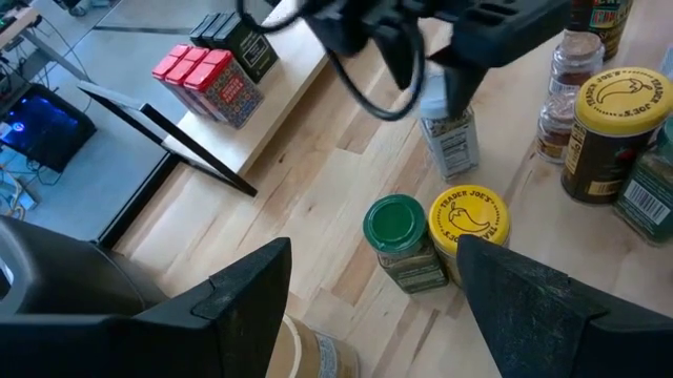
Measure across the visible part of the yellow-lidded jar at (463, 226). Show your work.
Physical size ≈ 5.2 cm
Edge pixels: (438, 250), (498, 195)
Apparent size = √((498 − 438)² + (250 − 195)²) = 81 px
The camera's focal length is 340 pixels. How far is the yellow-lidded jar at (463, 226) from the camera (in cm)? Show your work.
Distance = focal length × physical size / apparent size = 340 × 5.2 / 81 = 21.8 cm
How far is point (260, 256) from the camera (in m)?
0.09
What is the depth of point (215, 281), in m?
0.07
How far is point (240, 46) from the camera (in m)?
0.47
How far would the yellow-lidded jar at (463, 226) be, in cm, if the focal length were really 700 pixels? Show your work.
Distance = focal length × physical size / apparent size = 700 × 5.2 / 81 = 44.9 cm
